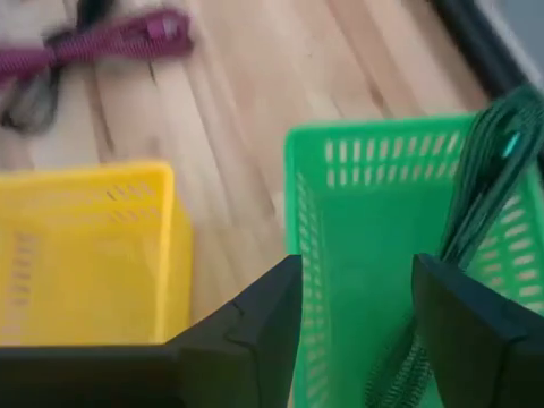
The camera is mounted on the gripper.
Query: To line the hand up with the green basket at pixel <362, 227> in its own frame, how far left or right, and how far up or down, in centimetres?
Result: right by 1.1 cm, down by 3.3 cm
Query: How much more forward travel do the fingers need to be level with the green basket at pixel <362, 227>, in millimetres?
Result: 104 mm
